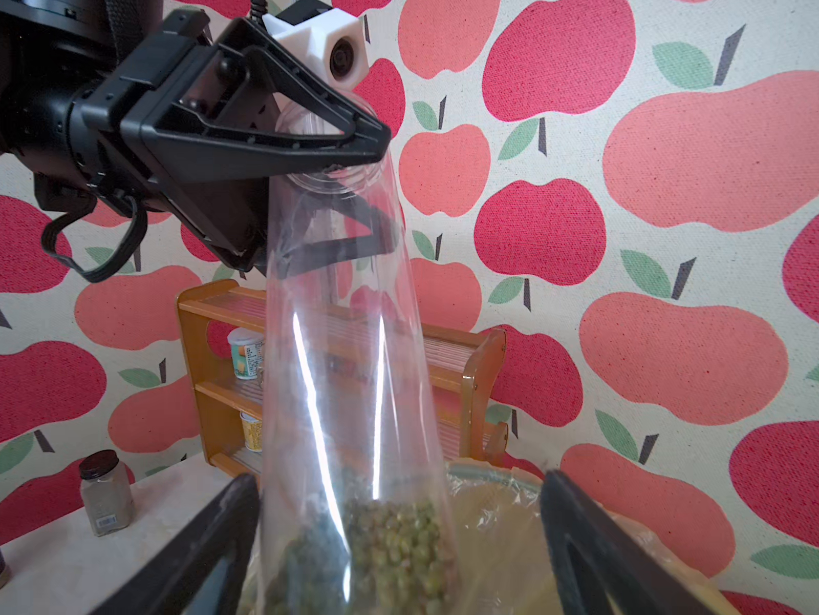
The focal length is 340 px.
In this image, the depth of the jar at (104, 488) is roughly 49.1 cm.
